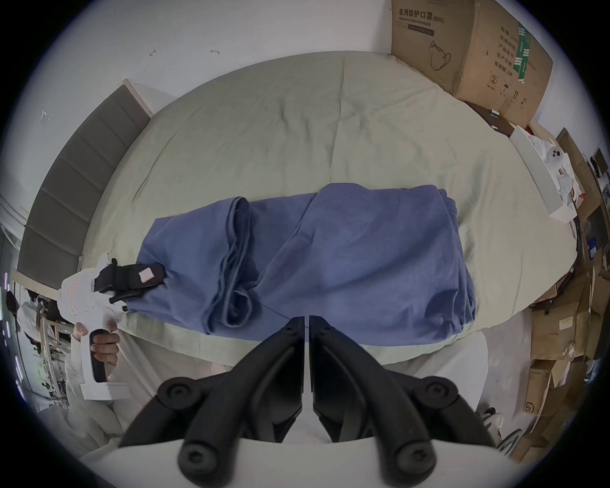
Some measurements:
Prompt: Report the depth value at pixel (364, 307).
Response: Looks like 15.6 cm.

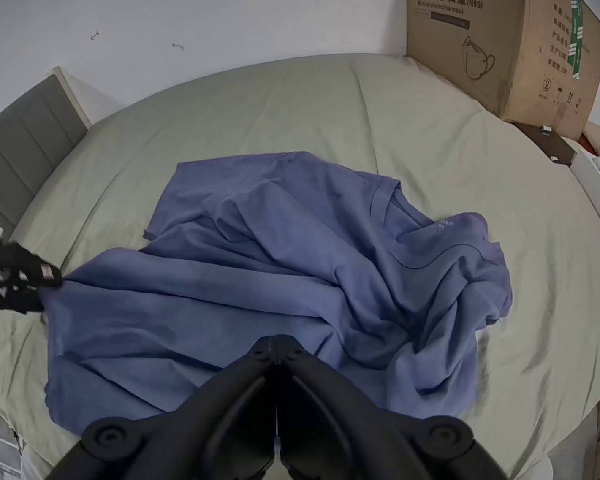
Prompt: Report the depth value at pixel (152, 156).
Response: Looks like 41.1 cm.

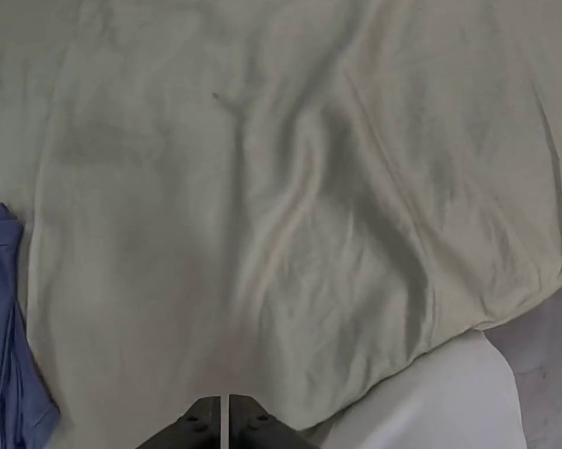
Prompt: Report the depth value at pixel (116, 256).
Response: Looks like 16.7 cm.

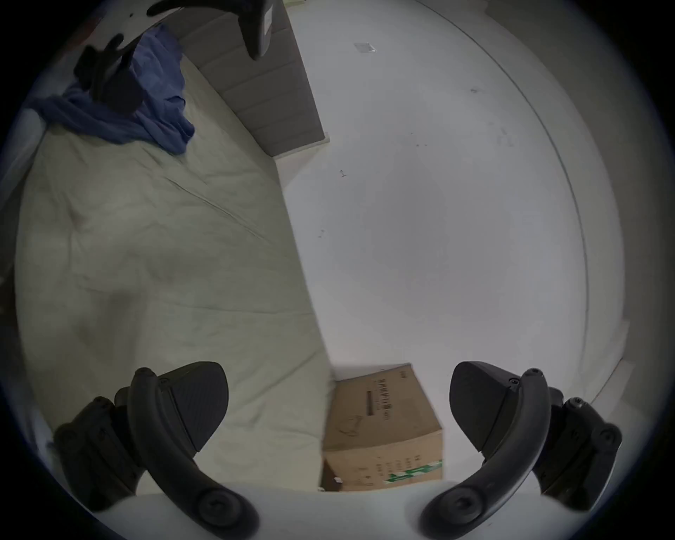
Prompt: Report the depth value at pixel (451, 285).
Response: Looks like 106.3 cm.

